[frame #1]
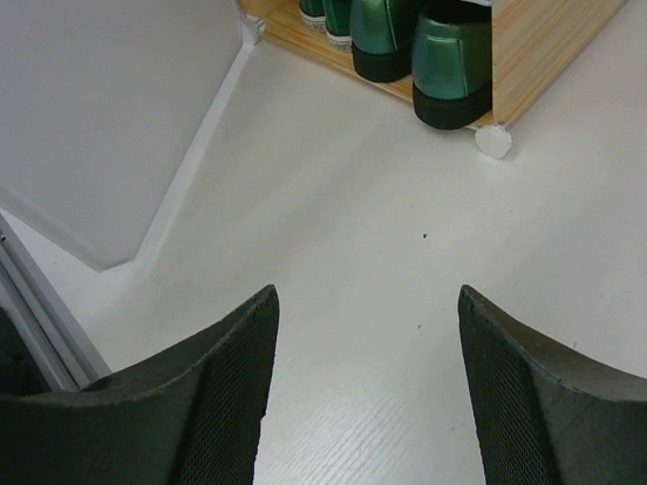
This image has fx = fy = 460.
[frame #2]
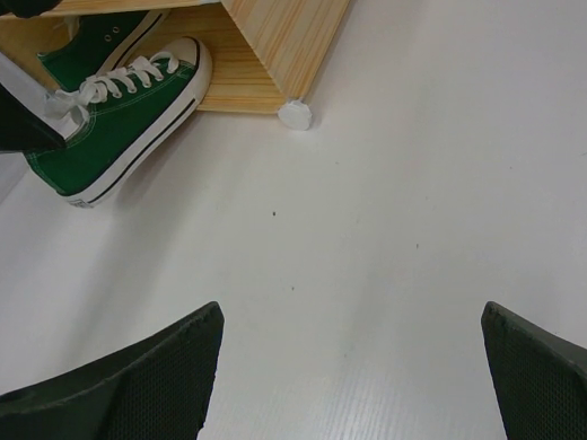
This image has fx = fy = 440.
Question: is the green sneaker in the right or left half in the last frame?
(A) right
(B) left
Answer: B

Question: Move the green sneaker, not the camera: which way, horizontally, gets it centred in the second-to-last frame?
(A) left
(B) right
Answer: A

